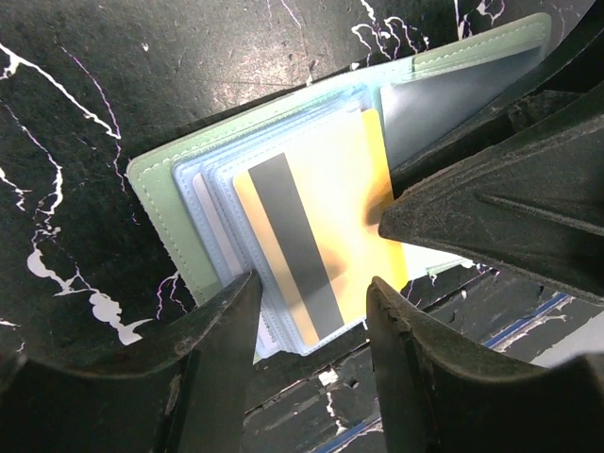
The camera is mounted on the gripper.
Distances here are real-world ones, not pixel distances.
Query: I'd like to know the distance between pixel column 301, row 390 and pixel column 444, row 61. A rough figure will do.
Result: 17cm
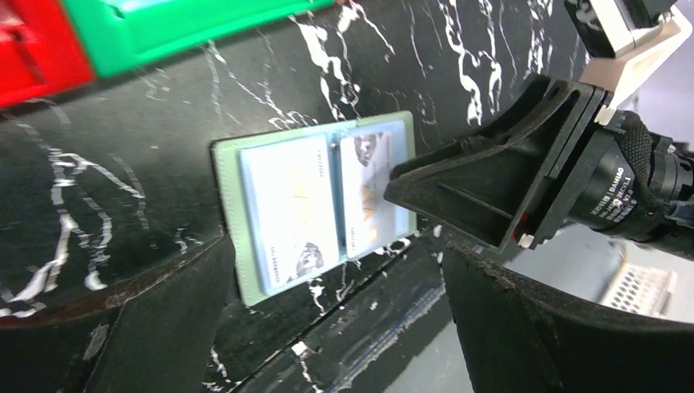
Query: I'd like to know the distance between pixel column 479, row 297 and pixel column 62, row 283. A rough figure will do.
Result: 18cm
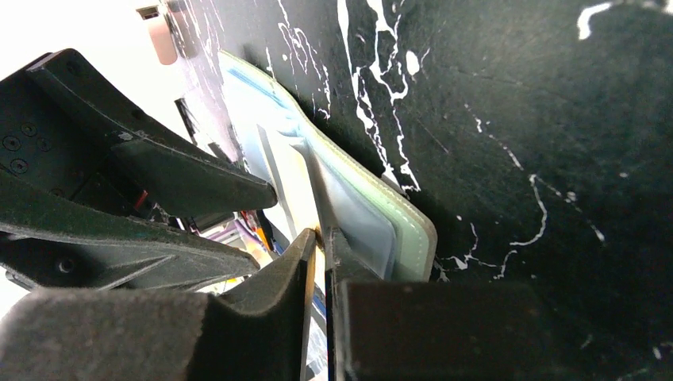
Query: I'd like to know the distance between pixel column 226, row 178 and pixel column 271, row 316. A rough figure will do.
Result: 13cm
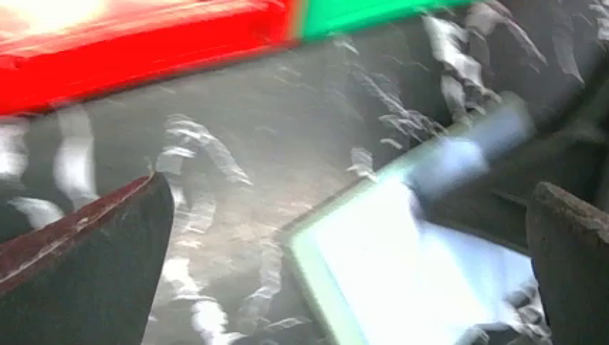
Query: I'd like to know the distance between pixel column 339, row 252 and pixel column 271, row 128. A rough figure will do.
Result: 7cm
